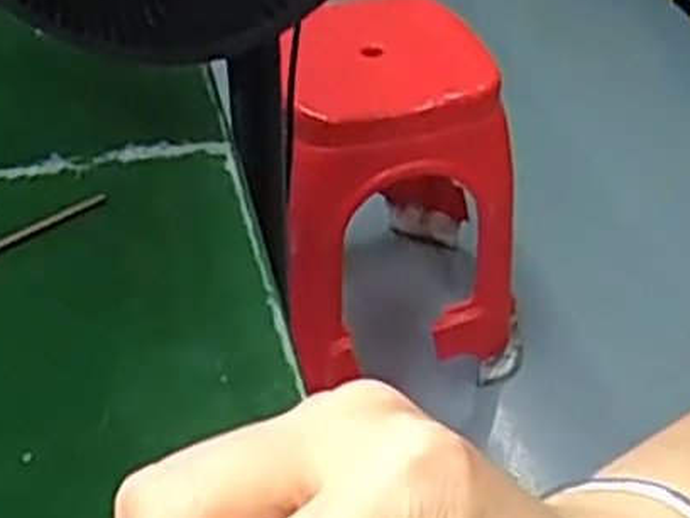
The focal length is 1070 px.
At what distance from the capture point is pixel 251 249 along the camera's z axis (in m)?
0.53

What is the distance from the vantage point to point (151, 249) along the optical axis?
53.4 cm

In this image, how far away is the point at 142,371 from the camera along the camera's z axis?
0.47m

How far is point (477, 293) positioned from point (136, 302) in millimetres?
911

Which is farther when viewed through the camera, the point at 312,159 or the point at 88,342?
the point at 312,159

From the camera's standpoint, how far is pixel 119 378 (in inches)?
18.46

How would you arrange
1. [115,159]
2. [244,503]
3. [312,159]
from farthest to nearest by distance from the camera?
[312,159]
[115,159]
[244,503]

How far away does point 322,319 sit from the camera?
1.31 meters

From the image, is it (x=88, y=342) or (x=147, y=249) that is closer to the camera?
(x=88, y=342)

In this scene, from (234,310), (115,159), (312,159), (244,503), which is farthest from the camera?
(312,159)

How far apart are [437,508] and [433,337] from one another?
1.25m

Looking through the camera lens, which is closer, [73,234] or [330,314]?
[73,234]

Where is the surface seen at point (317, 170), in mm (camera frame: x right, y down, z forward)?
(-32, -102, 1235)

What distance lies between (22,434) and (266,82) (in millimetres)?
340

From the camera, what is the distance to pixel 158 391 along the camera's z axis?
0.46 meters

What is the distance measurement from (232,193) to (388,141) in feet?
2.28

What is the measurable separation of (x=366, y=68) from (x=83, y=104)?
29.22 inches

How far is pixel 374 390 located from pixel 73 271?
0.35 meters

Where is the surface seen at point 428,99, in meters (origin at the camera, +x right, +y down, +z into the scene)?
(0.102, -0.194, 1.305)

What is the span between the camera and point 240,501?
0.18 m

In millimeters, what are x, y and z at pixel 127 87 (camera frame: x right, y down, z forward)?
(-131, -104, 644)

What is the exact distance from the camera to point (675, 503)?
24.8 centimetres

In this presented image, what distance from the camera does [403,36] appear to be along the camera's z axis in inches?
51.21
